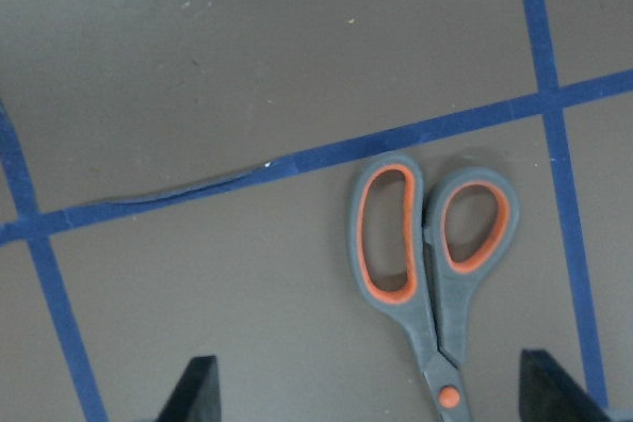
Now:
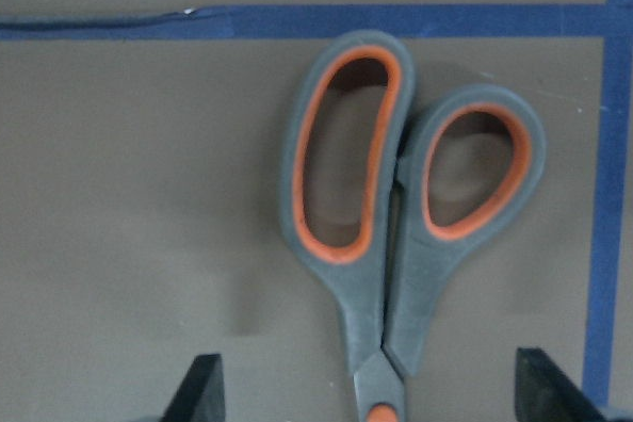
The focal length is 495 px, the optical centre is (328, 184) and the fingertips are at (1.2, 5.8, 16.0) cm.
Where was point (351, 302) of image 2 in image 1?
[412, 325]
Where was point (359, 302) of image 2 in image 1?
[417, 324]
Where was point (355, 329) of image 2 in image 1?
[418, 343]
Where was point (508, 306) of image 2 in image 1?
[517, 306]
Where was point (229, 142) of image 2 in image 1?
[310, 240]
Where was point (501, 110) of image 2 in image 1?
[483, 183]
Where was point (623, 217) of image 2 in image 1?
[582, 228]
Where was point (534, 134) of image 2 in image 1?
[508, 194]
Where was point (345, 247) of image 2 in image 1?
[400, 290]
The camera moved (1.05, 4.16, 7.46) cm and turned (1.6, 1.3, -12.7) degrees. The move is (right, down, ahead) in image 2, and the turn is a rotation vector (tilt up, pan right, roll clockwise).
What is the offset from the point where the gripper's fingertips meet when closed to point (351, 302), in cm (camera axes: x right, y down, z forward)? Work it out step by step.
Match in image 1: (412, 325)
Lens distortion: small
With the camera's turn undone = (412, 325) rotated by (-1.6, -1.3, 12.7) degrees = (367, 353)
Parallax in y = 353 - 302 = 51 px
Pixels from centre = 353 - 184 = 169 px
Depth = (focal length * move down - pixels from centre * move ahead) / parallax = (495 * 4.16 - 169 * 7.46) / 51 = (2059.2 - 1260.74) / 51 = 798.46 / 51 = 15.7 cm
Right of the camera = (x - centre x) * depth / focal length = (351 - 328) * 15.7 / 495 = 0.7 cm
Down from the camera = (y - centre y) * depth / focal length = (302 - 184) * 15.7 / 495 = 3.7 cm
Offset = (right, down, depth) - fingertips = (0.7, 3.7, 15.7) - (1.2, 5.8, 16.0) = (-0.5, -2.1, -0.3) cm
Between the fingers? no
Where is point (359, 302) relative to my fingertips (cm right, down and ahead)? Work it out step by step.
Match in image 1: (417, 324)
Lens distortion: small
With the camera's turn undone = (417, 324) rotated by (-1.6, -1.3, 12.7) degrees = (372, 354)
Parallax in y = 354 - 302 = 52 px
Pixels from centre = 354 - 184 = 170 px
Depth = (focal length * move down - pixels from centre * move ahead) / parallax = (495 * 4.16 - 170 * 7.46) / 52 = (2059.2 - 1268.2) / 52 = 791 / 52 = 15.2 cm
Right of the camera = (x - centre x) * depth / focal length = (359 - 328) * 15.2 / 495 = 1.0 cm
Down from the camera = (y - centre y) * depth / focal length = (302 - 184) * 15.2 / 495 = 3.6 cm
Offset = (right, down, depth) - fingertips = (1.0, 3.6, 15.2) - (1.2, 5.8, 16.0) = (-0.2, -2.2, -0.8) cm
Between the fingers? no
